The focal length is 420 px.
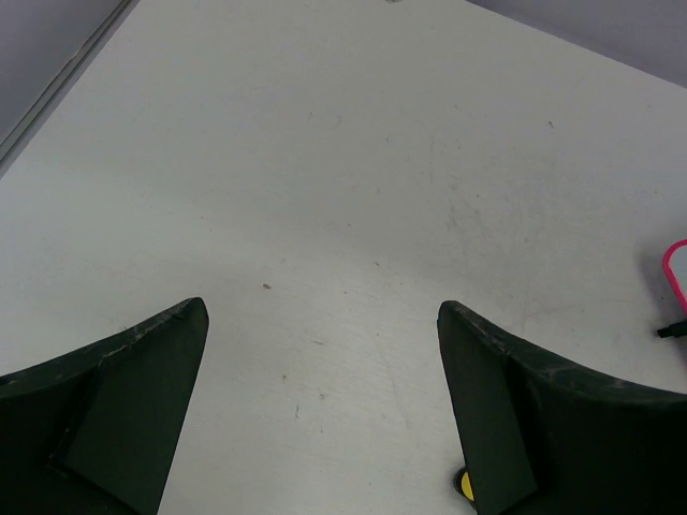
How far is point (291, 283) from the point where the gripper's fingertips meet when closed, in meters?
0.23

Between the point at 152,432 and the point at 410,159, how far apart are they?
1.309ft

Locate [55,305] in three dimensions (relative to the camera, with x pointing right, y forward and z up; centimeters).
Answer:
(-22.3, 33.3, -3.5)

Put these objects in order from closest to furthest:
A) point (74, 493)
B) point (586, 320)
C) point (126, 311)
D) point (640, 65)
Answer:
point (74, 493) → point (126, 311) → point (586, 320) → point (640, 65)

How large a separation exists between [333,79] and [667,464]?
48.5cm

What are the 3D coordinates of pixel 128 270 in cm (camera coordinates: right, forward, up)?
(-17.5, 35.3, -0.8)

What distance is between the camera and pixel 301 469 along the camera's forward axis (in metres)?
0.32

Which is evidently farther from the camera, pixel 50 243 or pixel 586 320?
pixel 586 320

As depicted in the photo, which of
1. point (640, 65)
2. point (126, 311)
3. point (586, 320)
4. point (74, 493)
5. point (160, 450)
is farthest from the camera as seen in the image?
point (640, 65)

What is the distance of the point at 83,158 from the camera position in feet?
1.26

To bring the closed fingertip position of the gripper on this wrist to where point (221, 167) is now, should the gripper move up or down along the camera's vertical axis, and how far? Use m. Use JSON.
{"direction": "up", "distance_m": 0.107}

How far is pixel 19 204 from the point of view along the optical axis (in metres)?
0.36

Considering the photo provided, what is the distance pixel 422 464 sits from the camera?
0.34 m

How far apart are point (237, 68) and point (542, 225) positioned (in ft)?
1.22

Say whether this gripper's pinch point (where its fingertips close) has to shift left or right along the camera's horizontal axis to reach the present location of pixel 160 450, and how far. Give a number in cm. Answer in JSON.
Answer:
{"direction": "left", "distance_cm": 4.2}

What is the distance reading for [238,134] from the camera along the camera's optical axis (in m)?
0.42

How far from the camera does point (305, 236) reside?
15.58 inches

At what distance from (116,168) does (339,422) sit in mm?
301

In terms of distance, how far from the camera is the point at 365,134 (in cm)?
45.5

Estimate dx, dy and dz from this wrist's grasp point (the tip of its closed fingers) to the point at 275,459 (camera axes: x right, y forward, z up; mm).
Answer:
(-41, 171, -135)

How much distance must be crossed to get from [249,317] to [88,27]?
37.4cm

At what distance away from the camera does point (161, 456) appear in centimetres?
11.5

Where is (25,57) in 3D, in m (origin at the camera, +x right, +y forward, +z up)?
(-0.303, 0.407, 0.199)

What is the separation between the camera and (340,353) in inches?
14.21

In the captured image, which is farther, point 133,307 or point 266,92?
point 266,92

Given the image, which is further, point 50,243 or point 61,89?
point 61,89

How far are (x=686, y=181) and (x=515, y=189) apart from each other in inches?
9.69
